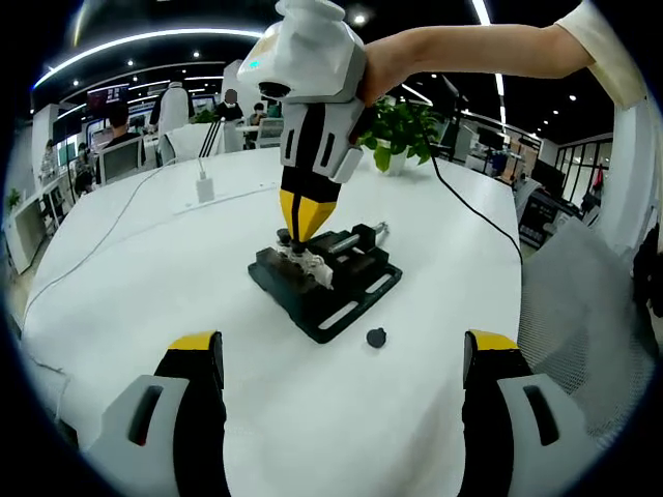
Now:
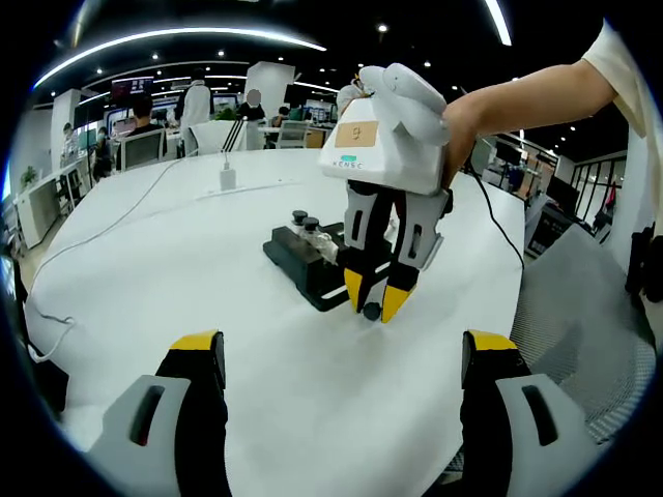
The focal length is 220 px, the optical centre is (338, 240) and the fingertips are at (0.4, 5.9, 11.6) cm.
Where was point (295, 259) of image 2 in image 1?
[287, 286]
